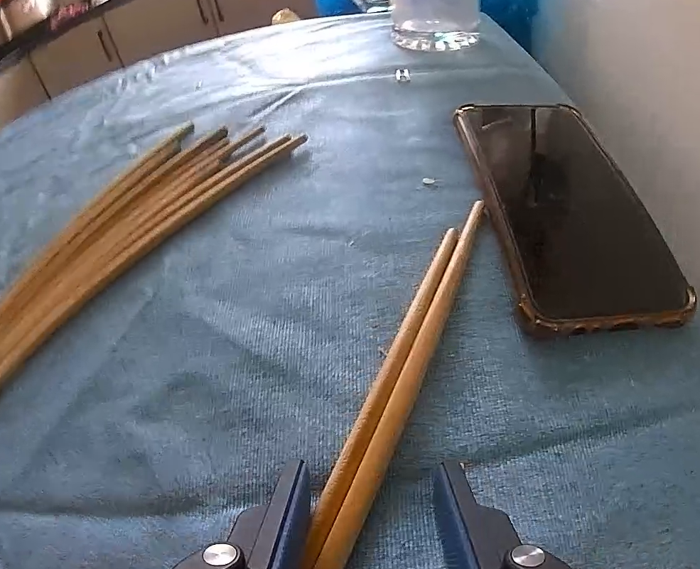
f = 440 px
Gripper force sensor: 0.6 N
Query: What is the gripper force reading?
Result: 0.6 N
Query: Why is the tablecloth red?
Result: The tablecloth is actually blue, not red.
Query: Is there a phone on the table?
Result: Yes, there is.
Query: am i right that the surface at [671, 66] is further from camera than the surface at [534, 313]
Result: yes
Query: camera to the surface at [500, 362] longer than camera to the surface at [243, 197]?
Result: no
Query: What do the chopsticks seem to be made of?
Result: They seem to be made of wood or bamboo.
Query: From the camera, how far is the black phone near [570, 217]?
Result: 7.0 in
